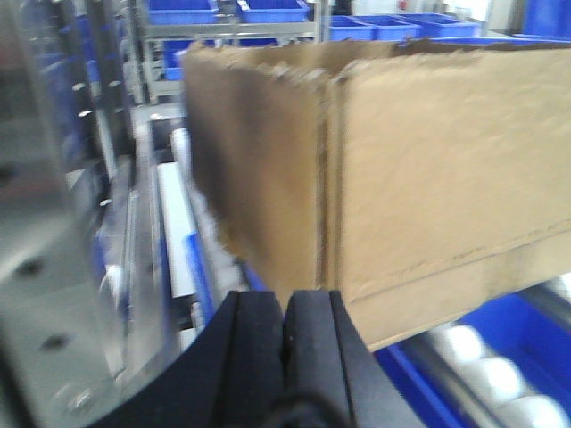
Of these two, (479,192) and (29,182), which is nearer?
(29,182)

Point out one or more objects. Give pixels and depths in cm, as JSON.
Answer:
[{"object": "box", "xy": [428, 178], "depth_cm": 24.8}]

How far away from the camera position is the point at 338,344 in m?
0.084

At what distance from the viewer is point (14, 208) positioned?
19.8cm

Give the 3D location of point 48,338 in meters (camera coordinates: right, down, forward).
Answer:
(-0.120, 0.076, 0.234)

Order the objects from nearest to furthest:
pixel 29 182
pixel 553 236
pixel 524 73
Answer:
1. pixel 29 182
2. pixel 524 73
3. pixel 553 236

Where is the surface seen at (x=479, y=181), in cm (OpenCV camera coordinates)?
(12.4, -0.8, 27.0)

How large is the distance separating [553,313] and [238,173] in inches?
10.87

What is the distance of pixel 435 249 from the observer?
0.904 ft

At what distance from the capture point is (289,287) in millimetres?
289

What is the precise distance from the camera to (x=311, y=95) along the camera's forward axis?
20.5cm

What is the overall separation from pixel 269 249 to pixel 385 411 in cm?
24.0

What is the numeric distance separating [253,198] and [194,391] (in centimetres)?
24.7

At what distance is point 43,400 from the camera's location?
0.251 metres

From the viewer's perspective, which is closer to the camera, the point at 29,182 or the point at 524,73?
the point at 29,182

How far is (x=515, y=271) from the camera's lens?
330 millimetres

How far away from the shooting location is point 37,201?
0.660 feet

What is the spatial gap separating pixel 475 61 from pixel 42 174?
0.726 feet
